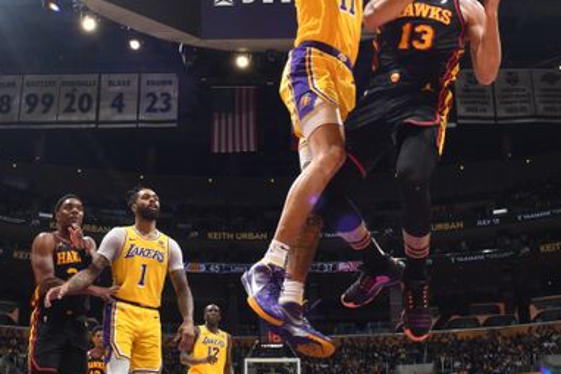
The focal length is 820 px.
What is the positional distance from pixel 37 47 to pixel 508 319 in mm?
22506

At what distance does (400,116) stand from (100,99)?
21529 mm

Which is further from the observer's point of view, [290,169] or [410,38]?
[290,169]

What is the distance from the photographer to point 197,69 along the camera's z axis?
19843 mm

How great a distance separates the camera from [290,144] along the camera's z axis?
36.9 m

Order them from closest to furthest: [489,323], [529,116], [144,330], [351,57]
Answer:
[351,57] → [144,330] → [529,116] → [489,323]

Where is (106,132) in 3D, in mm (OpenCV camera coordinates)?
(-7934, -2490, 37377)

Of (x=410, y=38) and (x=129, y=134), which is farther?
(x=129, y=134)

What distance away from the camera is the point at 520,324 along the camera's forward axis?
35.7 m

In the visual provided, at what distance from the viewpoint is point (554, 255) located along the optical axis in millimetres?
35931

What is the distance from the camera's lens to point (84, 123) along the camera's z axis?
81.6 feet

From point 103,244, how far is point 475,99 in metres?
19.1

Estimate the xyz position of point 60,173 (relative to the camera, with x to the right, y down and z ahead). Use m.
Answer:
(-10.39, -0.65, 38.95)

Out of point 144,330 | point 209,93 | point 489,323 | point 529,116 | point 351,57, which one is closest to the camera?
point 351,57

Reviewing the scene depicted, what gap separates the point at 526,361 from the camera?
3328 cm

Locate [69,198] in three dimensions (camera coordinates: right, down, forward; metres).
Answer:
(-1.75, 0.09, 6.84)

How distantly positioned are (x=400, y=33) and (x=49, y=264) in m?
3.60

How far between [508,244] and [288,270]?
3354 centimetres

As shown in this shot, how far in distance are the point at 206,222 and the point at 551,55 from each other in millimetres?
16627

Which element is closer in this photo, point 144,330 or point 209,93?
point 144,330

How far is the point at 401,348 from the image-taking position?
120 ft

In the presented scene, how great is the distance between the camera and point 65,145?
38.1 meters

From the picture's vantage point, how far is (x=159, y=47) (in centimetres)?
2626
